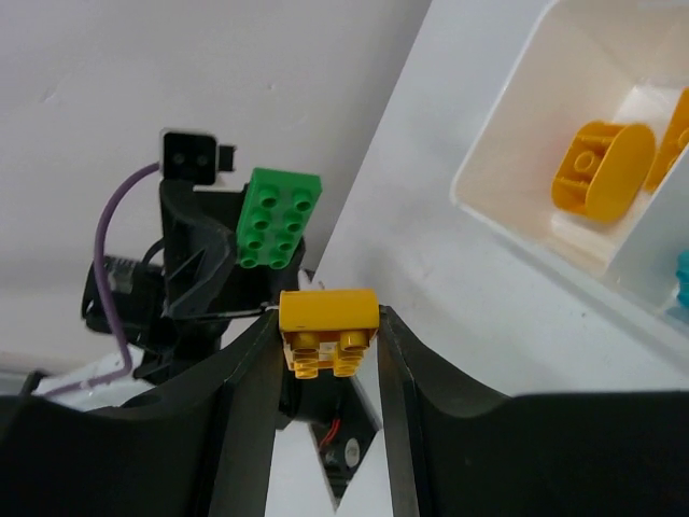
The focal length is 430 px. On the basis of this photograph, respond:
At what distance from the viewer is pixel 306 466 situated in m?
0.581

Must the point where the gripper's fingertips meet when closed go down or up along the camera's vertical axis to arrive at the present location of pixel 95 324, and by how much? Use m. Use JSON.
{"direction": "down", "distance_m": 0.034}

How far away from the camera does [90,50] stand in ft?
1.844

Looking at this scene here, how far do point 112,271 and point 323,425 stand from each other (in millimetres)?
324

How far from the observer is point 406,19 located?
682mm

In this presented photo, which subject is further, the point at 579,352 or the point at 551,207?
the point at 551,207

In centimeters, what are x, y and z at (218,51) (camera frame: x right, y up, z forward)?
(-18.7, 30.6, 61.4)

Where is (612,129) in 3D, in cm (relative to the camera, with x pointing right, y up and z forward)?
(16.9, 8.4, 26.8)

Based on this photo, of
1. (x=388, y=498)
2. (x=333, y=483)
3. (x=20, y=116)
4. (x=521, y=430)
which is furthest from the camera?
(x=20, y=116)

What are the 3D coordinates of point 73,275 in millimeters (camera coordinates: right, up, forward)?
(-435, -22, 672)

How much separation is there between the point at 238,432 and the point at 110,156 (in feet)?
2.161

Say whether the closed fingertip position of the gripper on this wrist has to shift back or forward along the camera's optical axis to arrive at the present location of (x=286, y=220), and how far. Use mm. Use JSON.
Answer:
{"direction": "forward", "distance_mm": 63}

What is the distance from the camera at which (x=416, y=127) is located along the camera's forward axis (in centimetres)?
56.2

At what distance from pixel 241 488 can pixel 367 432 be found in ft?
1.357

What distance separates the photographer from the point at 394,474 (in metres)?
0.096

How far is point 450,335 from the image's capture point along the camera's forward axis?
0.398 metres

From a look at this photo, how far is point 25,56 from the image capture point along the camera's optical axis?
0.543 meters

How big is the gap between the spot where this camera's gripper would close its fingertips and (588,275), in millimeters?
124

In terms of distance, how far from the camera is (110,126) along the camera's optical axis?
60.6 centimetres

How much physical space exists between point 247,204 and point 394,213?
367mm

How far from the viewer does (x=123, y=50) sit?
57.4 centimetres

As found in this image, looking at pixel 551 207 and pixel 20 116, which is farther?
pixel 20 116

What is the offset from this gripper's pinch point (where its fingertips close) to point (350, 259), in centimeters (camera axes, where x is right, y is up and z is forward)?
(1.1, 2.3, 48.5)

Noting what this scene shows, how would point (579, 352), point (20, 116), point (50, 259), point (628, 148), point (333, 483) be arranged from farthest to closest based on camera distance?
point (50, 259) > point (20, 116) > point (333, 483) > point (579, 352) > point (628, 148)

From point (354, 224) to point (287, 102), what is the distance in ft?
0.737

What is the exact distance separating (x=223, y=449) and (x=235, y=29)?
66.7 centimetres
